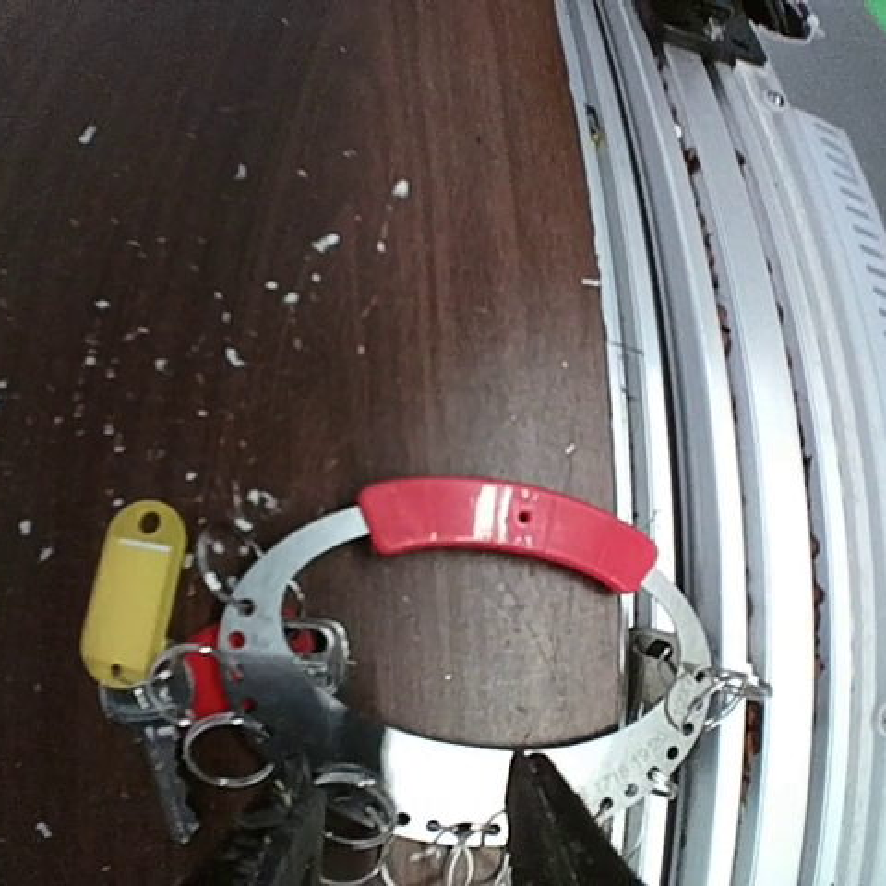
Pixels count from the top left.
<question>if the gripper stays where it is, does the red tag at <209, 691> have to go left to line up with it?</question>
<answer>No</answer>
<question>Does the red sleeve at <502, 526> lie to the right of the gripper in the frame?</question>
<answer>Yes</answer>
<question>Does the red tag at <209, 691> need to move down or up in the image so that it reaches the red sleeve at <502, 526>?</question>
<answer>up</answer>
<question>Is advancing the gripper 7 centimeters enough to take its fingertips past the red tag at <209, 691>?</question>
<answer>Yes</answer>
